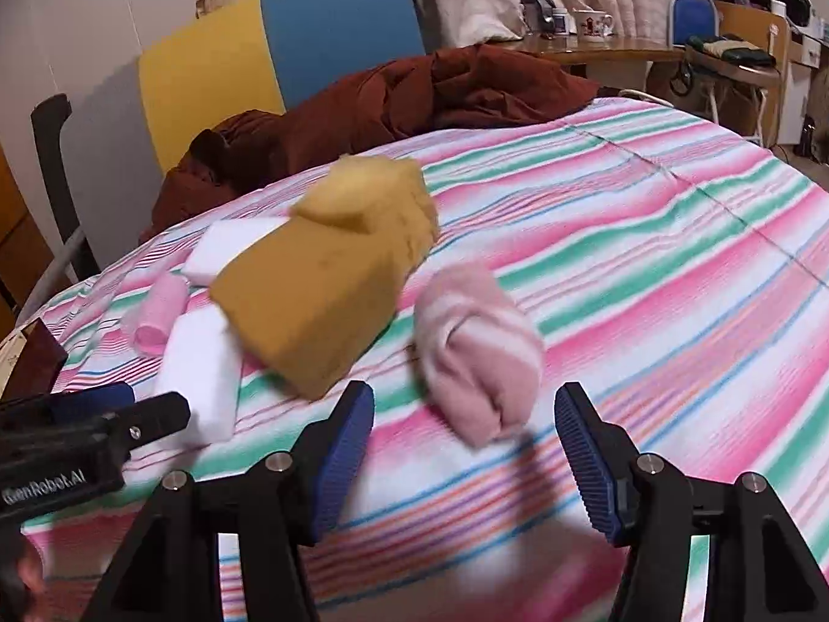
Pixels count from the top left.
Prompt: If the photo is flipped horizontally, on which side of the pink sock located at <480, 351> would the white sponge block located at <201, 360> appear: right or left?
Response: right

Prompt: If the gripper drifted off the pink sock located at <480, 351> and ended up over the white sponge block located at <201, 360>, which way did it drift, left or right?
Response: left

